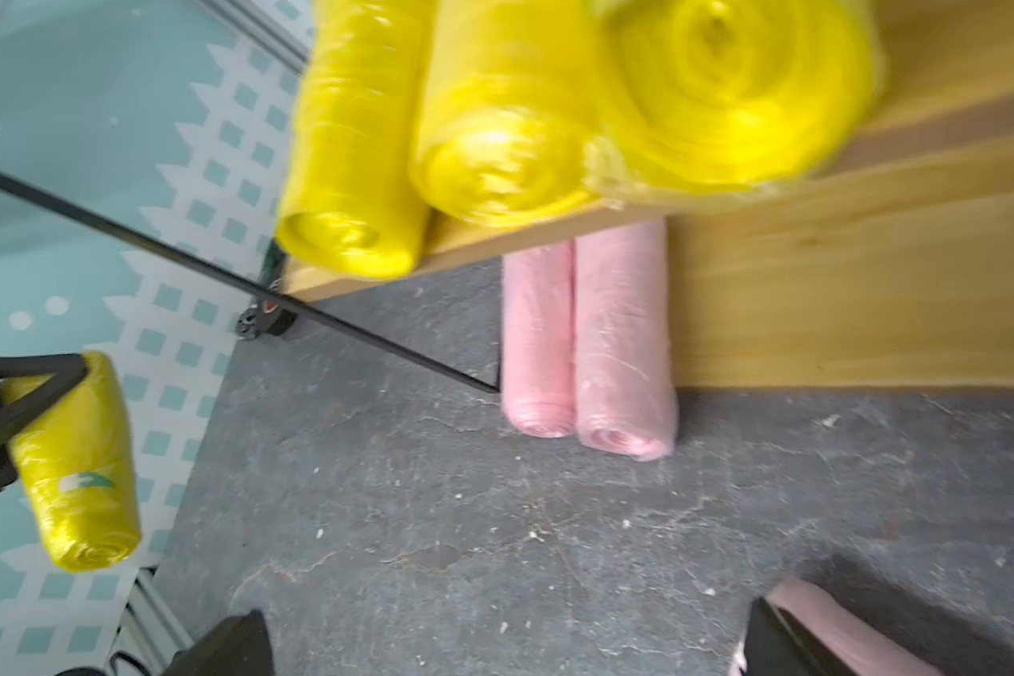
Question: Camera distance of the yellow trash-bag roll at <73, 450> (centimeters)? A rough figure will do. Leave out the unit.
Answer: 34

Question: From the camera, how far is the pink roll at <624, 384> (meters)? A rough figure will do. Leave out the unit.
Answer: 0.26

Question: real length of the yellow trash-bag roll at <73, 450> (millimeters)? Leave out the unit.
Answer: 104

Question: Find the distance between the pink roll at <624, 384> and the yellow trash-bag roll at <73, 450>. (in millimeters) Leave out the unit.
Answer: 342

